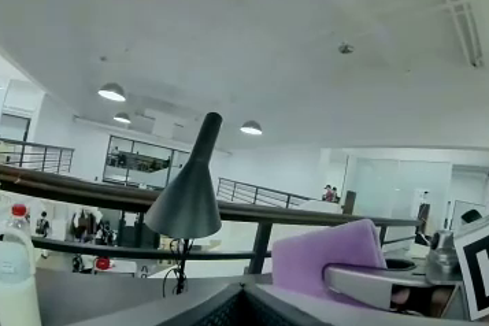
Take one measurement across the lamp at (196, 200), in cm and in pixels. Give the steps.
Real span ~ 11.0 cm
Endpoints: (169, 183), (219, 214)
Span in the image = sqrt((219 - 169)**2 + (214 - 183)**2) = 59 px
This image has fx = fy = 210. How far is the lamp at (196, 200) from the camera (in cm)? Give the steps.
Depth = focal length * real span / span in the image = 210 * 11.0 / 59 = 39.2 cm
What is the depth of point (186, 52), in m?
3.452
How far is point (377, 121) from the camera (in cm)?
313.9
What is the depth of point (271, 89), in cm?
441.8
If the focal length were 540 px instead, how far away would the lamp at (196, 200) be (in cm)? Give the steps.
Depth = focal length * real span / span in the image = 540 * 11.0 / 59 = 100.7 cm
